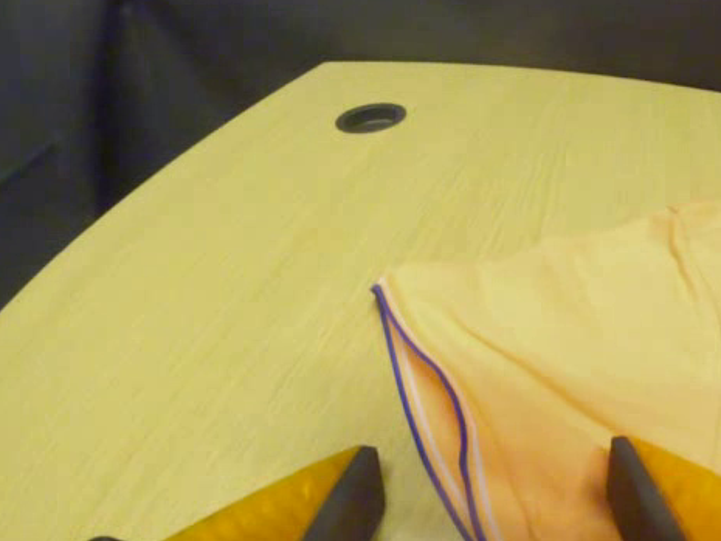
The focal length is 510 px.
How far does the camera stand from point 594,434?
5.58 inches

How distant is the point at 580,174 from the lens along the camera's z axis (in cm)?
26.7

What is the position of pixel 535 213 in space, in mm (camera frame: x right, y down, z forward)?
(90, -34, 244)

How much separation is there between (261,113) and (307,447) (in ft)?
1.185

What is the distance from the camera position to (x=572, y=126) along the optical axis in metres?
0.319

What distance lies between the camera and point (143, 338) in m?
0.227

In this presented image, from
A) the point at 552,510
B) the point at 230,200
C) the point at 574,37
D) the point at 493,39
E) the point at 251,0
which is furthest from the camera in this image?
the point at 251,0

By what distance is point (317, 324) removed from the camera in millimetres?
213

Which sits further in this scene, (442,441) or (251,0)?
(251,0)

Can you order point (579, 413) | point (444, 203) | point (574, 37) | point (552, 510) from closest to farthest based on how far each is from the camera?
point (552, 510)
point (579, 413)
point (444, 203)
point (574, 37)

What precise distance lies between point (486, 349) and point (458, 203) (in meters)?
0.112

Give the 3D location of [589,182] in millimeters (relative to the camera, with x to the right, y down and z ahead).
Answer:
(130, -58, 258)

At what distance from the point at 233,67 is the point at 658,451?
0.718 m

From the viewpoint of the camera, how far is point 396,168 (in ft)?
1.011

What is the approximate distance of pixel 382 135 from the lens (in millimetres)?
351

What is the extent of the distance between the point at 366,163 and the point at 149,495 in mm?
253

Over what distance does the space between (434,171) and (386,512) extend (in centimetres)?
22.5

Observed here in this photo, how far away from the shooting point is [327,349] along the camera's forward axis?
0.199m

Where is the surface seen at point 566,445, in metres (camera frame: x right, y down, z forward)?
(0.064, 0.066, 0.142)

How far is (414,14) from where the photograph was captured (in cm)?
47.9

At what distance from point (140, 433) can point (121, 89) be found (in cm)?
79.7

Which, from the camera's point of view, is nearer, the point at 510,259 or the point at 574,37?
the point at 510,259

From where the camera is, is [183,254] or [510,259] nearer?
[510,259]
